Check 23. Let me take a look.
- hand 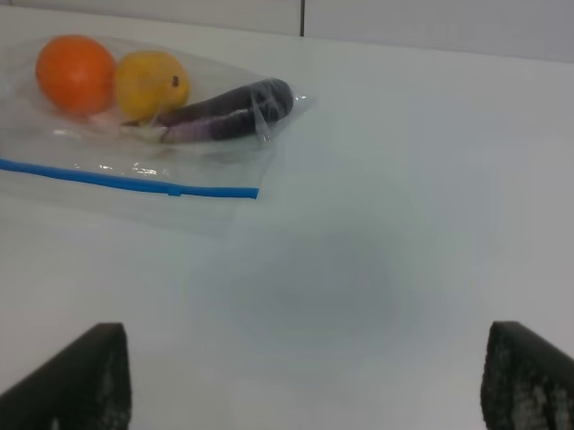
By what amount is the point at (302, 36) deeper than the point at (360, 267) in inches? Approximately 8.9 inches.
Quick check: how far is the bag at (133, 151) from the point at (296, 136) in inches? Approximately 6.6 inches.
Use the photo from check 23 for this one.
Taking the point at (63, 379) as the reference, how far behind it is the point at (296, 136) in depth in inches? Approximately 19.6 inches.
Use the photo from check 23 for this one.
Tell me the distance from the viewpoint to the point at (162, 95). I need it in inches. Approximately 21.8 inches.
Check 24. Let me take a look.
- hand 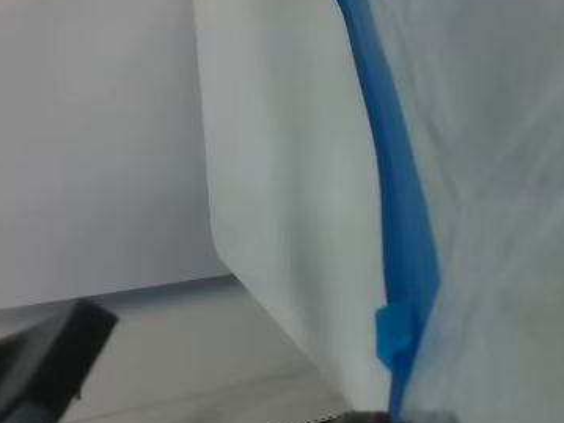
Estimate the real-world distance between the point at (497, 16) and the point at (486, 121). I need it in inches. Approximately 1.8 inches.
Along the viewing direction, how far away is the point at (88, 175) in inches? Approximately 34.5 inches.
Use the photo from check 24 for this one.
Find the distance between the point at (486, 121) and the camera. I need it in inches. Approximately 16.7 inches.
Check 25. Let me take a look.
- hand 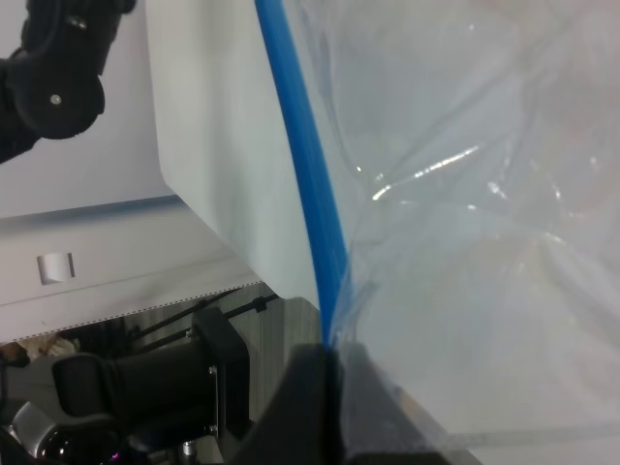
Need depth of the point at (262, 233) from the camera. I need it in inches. Approximately 22.5 inches.
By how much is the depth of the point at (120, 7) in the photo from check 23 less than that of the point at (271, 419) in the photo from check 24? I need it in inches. 33.3 inches.
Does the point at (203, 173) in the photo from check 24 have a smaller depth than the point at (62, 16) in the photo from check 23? No.
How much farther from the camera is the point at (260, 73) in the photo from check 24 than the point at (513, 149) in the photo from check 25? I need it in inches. 15.8 inches.
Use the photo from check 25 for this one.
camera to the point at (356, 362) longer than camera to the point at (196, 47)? No.
